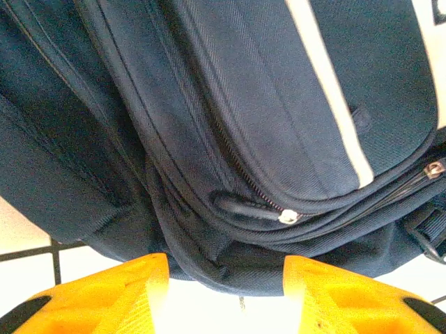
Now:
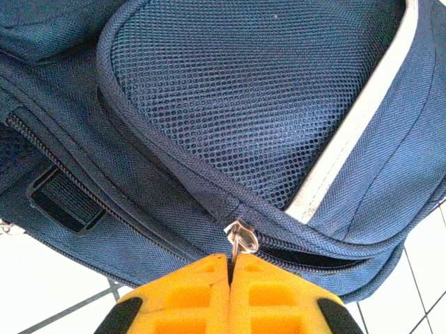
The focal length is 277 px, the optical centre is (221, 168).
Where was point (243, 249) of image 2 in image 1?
moved
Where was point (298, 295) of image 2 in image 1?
on the gripper
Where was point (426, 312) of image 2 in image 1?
out of view
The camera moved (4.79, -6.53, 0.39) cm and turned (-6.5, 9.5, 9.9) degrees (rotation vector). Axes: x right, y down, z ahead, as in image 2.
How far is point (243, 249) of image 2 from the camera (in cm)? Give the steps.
Match in image 1: it moved, so can't triangulate
Estimated depth ≈ 9.3 cm
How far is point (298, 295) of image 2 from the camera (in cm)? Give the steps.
Match in image 1: it moves with the camera, so can't triangulate
Estimated depth ≈ 6.6 cm
